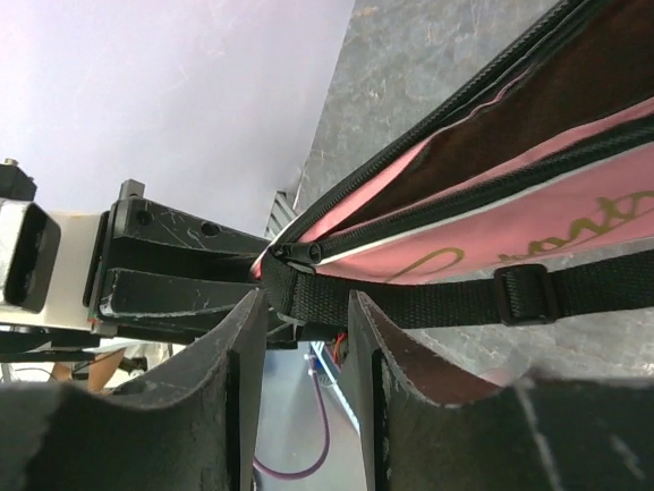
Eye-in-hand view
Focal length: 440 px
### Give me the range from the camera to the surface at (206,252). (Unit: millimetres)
224 millimetres.

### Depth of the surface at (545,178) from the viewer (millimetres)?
125 millimetres or so.

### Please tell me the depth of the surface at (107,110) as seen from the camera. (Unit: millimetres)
Depth: 647 millimetres.

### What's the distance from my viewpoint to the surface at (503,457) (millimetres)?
Roughly 40 millimetres from the viewpoint.

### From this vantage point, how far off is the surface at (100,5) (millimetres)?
Depth: 578 millimetres.

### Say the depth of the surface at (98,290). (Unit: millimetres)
About 204 millimetres.

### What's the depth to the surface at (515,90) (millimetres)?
Estimated at 126 millimetres.

